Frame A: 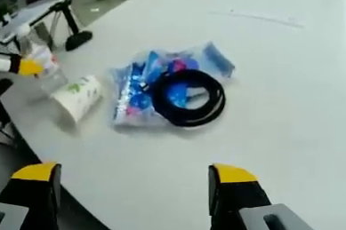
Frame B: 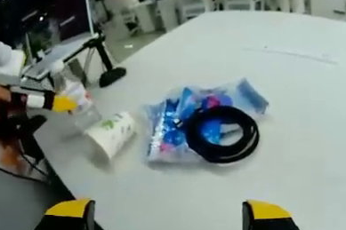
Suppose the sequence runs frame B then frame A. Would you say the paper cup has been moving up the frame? yes
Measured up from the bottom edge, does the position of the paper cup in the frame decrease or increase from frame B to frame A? increase
